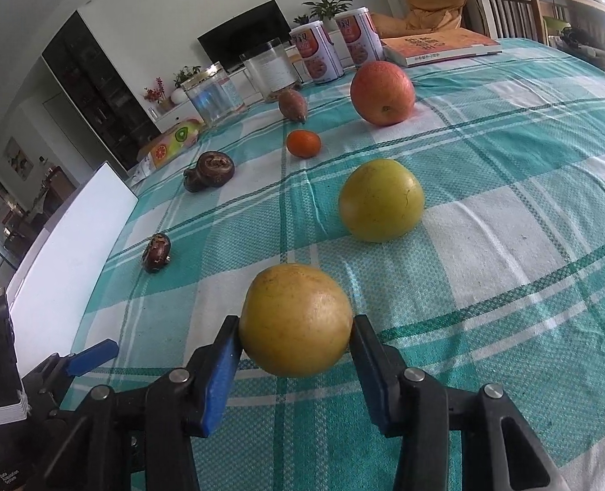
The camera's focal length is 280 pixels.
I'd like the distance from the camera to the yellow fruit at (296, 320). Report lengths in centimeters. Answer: 9.4 centimeters
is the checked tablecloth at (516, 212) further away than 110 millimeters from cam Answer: yes
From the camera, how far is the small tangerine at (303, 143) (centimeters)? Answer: 26.2 centimeters
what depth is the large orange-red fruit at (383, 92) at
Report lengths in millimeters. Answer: 225 millimeters
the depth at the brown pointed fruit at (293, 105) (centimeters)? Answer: 34.2 centimeters
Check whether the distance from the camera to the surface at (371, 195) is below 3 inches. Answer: no
